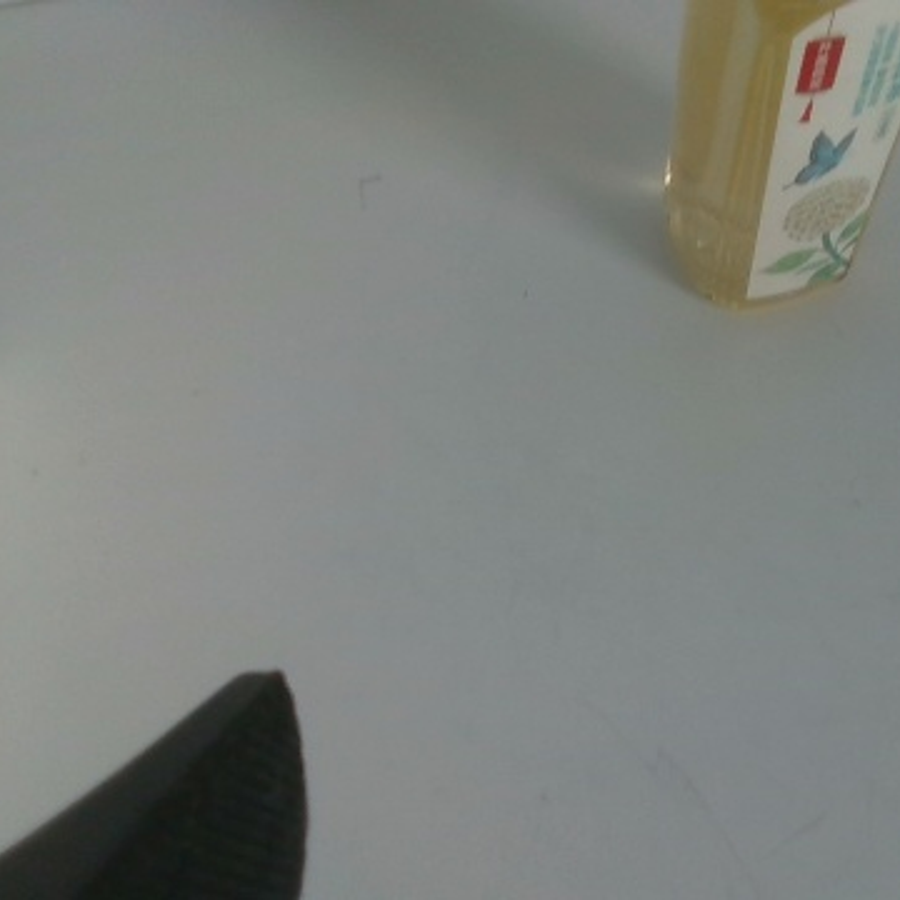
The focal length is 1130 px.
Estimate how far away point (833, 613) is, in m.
0.33
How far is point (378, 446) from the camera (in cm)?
35.1
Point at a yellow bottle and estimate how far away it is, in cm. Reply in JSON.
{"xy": [798, 66], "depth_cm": 27.7}
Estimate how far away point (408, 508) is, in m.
0.34
